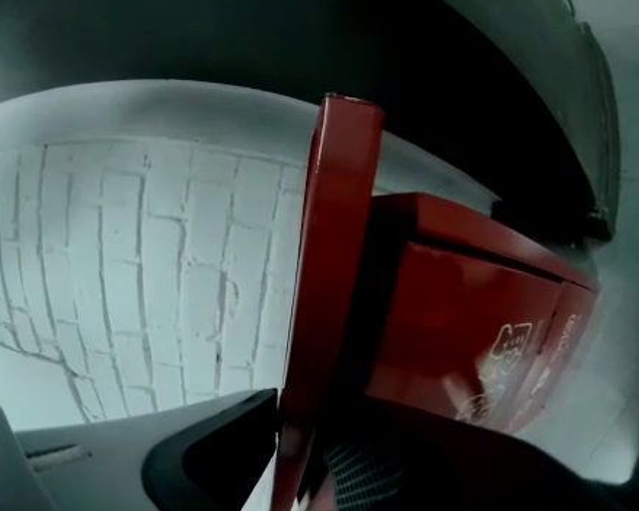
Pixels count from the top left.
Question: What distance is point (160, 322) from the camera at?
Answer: 28.8 cm

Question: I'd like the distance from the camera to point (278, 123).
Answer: 27.1 cm

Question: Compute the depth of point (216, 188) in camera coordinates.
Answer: 28.1 cm

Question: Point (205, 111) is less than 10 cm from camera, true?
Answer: no

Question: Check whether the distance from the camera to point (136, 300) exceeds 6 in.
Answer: yes

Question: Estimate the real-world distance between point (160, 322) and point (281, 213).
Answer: 25.7 cm

